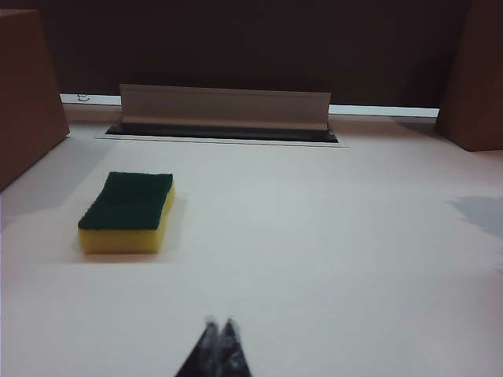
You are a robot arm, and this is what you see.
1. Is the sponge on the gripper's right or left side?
Left!
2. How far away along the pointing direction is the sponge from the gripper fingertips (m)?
0.193m.
